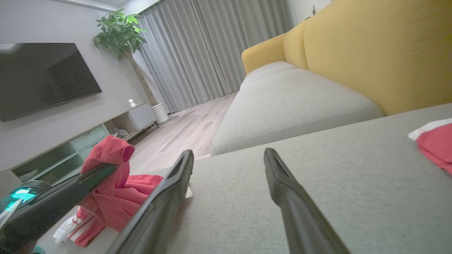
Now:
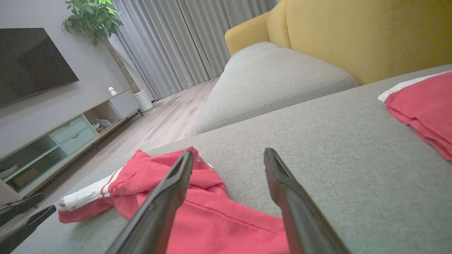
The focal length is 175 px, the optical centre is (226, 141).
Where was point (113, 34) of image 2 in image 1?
[137, 51]
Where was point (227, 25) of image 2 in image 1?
[244, 45]
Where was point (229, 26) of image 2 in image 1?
[245, 46]
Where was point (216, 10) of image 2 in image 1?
[234, 30]
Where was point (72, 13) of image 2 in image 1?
[101, 30]
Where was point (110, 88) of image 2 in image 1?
[130, 100]
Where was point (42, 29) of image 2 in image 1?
[73, 44]
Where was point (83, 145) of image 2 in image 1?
hidden
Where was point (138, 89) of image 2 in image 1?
[156, 102]
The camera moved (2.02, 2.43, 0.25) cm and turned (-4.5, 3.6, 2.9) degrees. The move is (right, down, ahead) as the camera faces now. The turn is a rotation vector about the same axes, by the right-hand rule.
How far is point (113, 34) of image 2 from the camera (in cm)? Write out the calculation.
Same point in image 1: (137, 51)
Lens distortion: small
With the camera's turn undone = (137, 51) rotated by (4.5, -3.6, -2.9) degrees = (113, 34)
Disparity in x = 113 − 113 = 0 px, too small to triangulate
Depth ≈ 327.4 cm
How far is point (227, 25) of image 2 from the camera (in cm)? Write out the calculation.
Same point in image 1: (244, 45)
Lens distortion: small
With the camera's turn undone = (244, 45) rotated by (4.5, -3.6, -2.9) degrees = (228, 26)
Disparity in x = 228 − 227 = 1 px, too small to triangulate
Depth ≈ 317.0 cm
